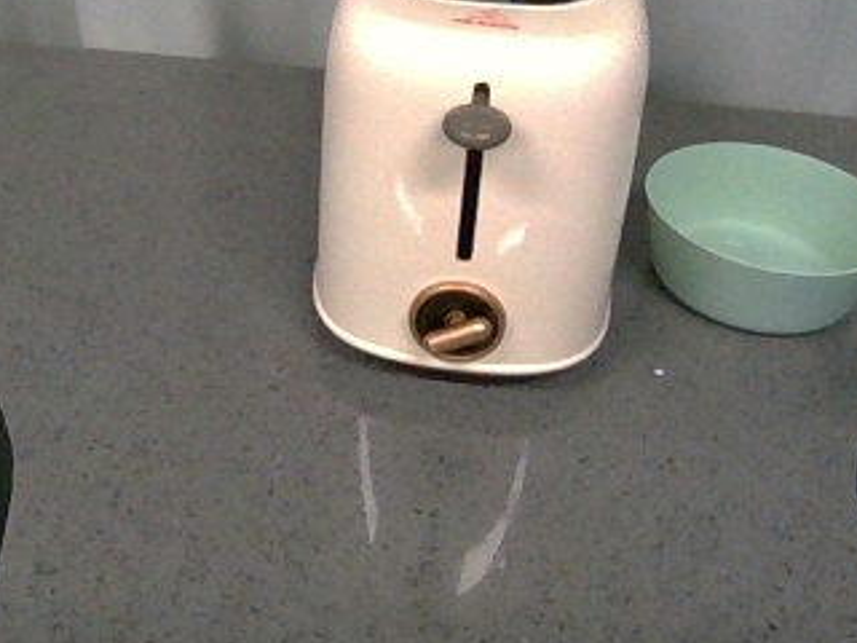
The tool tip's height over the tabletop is 9.3 inches.
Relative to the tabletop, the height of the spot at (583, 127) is 5.3 inches.
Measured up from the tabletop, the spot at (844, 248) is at 0.6 inches.
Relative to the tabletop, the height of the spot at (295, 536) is 0.0 inches.
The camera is 12.1 inches above the tabletop.
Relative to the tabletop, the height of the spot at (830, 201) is 1.1 inches.
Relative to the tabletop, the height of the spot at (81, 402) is 0.0 inches.
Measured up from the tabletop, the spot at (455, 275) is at 2.6 inches.
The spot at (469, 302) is 2.3 inches above the tabletop.
